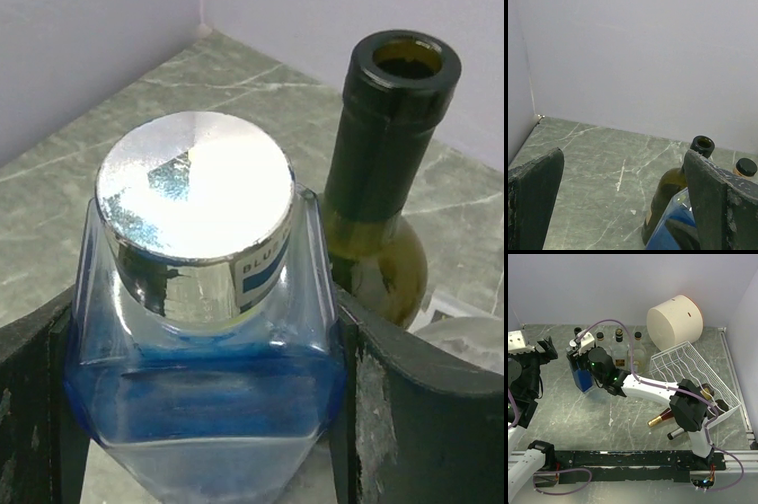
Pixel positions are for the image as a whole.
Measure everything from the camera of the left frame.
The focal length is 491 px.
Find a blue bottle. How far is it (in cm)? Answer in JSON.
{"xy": [203, 346], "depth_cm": 9.9}
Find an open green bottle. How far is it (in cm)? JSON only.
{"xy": [387, 121], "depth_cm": 13.7}
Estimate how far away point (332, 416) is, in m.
0.11
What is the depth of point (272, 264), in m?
0.09
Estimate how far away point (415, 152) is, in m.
0.15
